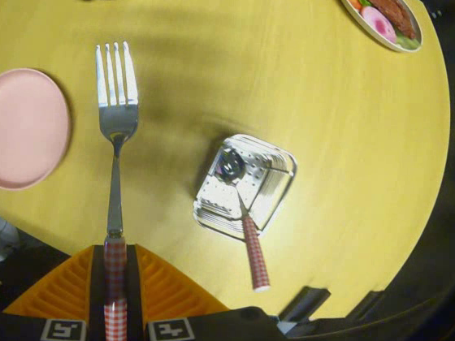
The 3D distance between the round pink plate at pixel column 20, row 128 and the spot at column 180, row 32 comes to 0.294 meters.
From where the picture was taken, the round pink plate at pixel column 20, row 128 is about 0.304 meters away.
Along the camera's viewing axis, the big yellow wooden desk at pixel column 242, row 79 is 0.328 meters out.
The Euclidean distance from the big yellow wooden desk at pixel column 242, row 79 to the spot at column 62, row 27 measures 0.300 meters.
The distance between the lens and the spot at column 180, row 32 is 0.319 meters.
